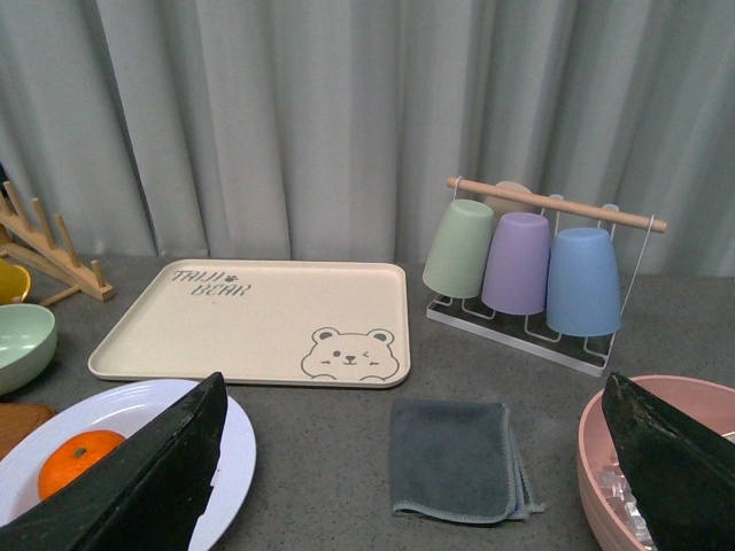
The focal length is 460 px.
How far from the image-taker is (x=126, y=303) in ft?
2.20

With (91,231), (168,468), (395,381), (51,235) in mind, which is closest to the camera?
(168,468)

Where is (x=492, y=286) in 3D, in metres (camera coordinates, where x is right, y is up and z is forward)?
(0.150, -0.006, 0.553)

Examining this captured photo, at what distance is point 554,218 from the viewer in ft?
1.86

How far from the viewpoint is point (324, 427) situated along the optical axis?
1.543 ft

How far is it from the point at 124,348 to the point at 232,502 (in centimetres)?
31.2

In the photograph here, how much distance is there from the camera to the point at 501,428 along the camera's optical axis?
1.487ft

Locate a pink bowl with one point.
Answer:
(598, 449)

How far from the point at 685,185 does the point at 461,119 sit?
356 millimetres

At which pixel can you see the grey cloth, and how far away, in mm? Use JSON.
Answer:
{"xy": [453, 456], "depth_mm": 429}

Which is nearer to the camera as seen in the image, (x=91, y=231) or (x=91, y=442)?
(x=91, y=442)

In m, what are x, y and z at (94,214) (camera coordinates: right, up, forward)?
(-0.454, 0.111, 0.754)

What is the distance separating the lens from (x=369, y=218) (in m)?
0.74

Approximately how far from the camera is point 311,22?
0.59 m

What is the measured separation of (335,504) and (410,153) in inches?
19.97

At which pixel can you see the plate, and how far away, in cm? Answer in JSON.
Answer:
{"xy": [237, 454], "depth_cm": 40.5}

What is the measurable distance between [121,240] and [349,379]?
511 millimetres

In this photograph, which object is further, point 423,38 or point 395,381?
point 423,38

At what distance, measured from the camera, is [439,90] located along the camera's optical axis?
647 mm

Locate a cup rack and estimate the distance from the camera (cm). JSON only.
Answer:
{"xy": [525, 338], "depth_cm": 59.1}

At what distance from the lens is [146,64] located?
0.62 meters
